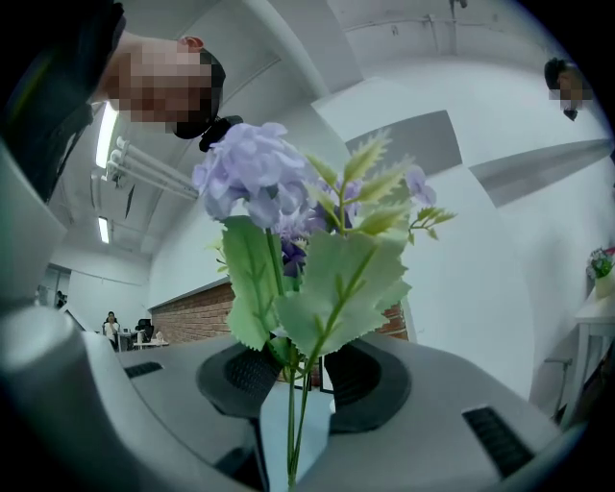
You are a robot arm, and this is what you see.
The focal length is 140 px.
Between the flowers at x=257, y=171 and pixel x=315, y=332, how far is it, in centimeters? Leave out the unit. 7.9
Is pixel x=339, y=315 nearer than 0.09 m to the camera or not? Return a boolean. true
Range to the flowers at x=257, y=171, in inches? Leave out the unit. 2.2
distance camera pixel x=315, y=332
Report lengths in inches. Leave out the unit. 2.6
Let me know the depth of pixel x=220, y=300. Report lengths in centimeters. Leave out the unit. 107.5
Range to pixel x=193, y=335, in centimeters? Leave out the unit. 120.5
